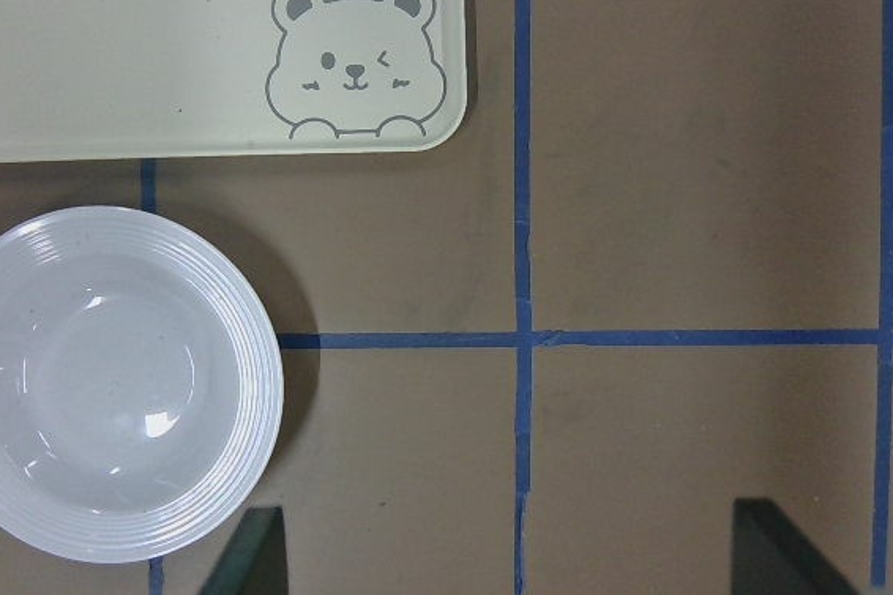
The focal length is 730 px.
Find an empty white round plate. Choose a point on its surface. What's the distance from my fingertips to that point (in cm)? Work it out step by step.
Where the fingertips would meet: pixel (505, 523), depth ≈ 16.0 cm
Empty white round plate: pixel (108, 404), depth ≈ 48.0 cm
Forward = object depth - fingertip depth = 48.0 - 16.0 = 32.0 cm
Right of the fingertips ≈ -24.0 cm
Down from the fingertips ≈ 4.3 cm
Straight-line distance = √(forward² + right² + down²) = √(32.0² + (-24.0)² + 4.3²) = 40.2 cm
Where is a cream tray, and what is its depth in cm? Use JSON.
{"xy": [133, 33], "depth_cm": 47.1}
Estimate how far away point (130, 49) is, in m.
0.471
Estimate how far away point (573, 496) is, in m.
0.486
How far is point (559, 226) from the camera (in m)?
0.478
